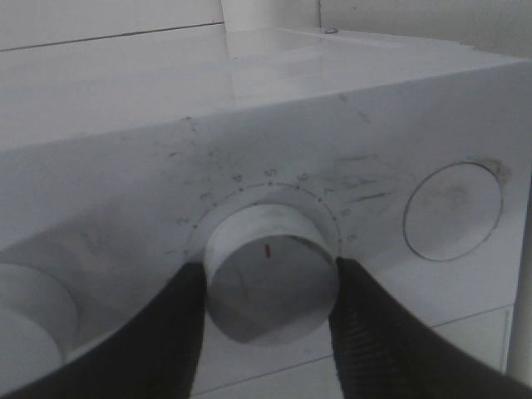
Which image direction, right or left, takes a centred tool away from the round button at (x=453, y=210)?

left

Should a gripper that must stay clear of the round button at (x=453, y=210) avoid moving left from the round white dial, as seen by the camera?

no

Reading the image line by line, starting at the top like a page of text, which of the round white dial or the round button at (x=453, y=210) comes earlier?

the round button

